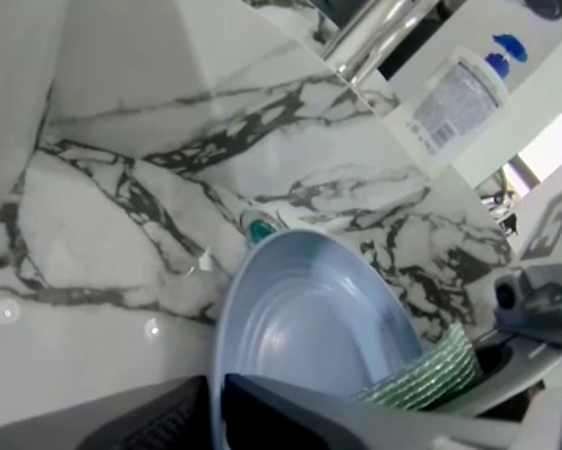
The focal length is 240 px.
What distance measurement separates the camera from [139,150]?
0.521 ft

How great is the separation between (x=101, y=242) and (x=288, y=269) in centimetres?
12.3

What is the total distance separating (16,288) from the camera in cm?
5.7

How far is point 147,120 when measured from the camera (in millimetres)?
145

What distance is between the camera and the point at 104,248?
4.00 inches

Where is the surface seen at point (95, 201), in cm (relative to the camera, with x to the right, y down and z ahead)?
(-10.9, -1.8, 11.4)

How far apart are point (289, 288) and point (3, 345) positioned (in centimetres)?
16.5

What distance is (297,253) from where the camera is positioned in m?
0.178

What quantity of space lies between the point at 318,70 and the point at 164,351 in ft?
0.648

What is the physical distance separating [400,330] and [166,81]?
29.5 centimetres

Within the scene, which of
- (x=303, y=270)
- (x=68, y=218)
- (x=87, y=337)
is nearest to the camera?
(x=87, y=337)

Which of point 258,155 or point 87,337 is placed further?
point 258,155

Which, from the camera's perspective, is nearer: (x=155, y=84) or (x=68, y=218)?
(x=68, y=218)

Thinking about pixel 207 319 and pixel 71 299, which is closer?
pixel 71 299

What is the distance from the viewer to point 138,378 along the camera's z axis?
0.249 ft

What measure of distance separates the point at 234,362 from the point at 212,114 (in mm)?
164

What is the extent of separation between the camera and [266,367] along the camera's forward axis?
12.7cm

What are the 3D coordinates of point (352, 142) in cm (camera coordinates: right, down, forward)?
(6.5, -7.3, 21.8)

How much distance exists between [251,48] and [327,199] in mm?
171

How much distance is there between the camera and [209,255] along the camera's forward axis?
15.2 cm

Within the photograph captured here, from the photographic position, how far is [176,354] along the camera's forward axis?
95 mm

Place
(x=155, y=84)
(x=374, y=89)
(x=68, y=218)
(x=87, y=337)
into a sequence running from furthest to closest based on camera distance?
(x=374, y=89) → (x=155, y=84) → (x=68, y=218) → (x=87, y=337)

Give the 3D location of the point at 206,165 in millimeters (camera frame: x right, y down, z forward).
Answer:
(-60, -52, 191)
